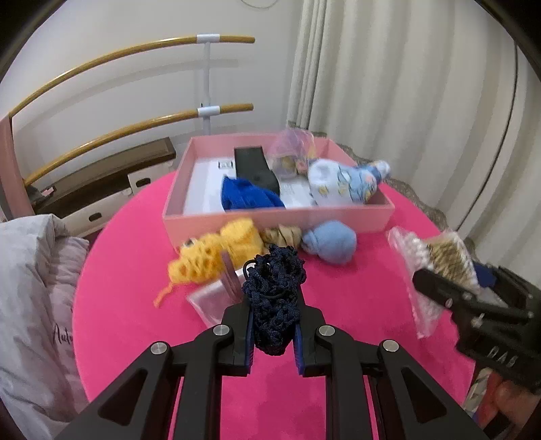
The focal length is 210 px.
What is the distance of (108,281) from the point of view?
21.1 cm

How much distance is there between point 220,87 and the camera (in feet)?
4.239

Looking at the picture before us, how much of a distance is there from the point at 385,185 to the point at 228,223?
1.144 feet

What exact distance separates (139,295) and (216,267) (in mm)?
104

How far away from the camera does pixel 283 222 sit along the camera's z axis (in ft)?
0.819

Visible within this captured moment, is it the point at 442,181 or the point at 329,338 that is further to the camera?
the point at 442,181

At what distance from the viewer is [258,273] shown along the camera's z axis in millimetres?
103

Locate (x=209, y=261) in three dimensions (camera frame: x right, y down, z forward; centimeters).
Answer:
(-5.6, 2.8, 19.5)

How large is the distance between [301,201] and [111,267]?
0.296m

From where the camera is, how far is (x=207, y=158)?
1.402 feet

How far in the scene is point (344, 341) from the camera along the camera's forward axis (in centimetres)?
6.5

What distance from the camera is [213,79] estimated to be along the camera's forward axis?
121.6 cm

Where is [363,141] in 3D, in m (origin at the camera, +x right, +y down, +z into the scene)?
(0.592, -0.566, 1.195)

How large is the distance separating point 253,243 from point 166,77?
1480mm

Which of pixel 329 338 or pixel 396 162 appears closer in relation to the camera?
pixel 329 338

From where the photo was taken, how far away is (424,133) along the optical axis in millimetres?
803

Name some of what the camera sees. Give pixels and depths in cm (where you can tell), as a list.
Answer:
- small clear packet (213, 298)
- patterned soft toy (345, 182): 27.3 cm
- black case (255, 166): 35.9 cm
- light-blue ball (330, 242): 23.5 cm
- tan scrunchie (282, 235): 24.3 cm
- pink bench (355, 304): 21.4 cm
